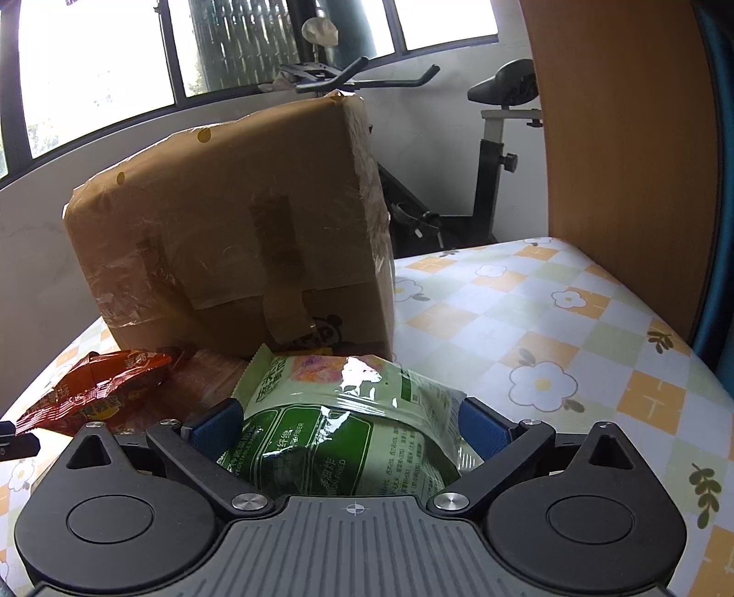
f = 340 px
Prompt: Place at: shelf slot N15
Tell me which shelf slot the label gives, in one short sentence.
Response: The label gives shelf slot N15.

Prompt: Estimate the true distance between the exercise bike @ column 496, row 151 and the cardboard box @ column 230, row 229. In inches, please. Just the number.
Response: 32.4

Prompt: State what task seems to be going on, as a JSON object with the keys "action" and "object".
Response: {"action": "grasping", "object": "green and clear plastic package"}

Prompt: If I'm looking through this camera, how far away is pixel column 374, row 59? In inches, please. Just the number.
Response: 48.7

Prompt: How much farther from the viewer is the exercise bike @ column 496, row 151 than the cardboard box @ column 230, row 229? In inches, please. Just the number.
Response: 21.8

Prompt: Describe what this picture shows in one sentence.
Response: A robot gripper is positioned around a shiny packaged item on a table with a checked floral cover, with a taped cardboard box behind it and an exercise bike near the windows.

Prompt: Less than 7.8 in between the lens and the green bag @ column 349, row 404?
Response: Yes

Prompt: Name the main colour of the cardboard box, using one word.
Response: Brown

